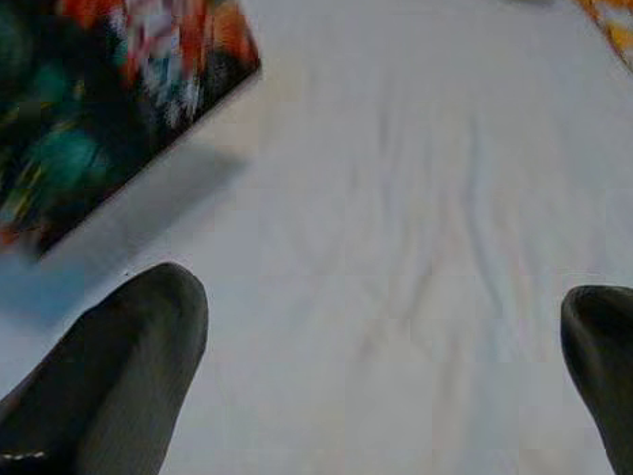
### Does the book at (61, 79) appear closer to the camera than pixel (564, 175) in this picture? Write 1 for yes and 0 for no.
1

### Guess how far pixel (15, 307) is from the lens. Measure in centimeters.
28.1 cm.

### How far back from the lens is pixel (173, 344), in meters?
0.086 m.

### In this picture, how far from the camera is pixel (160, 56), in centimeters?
29.5 cm.

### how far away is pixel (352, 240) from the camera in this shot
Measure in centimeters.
36.7 cm.

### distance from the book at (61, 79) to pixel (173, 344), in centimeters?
21.5 cm.

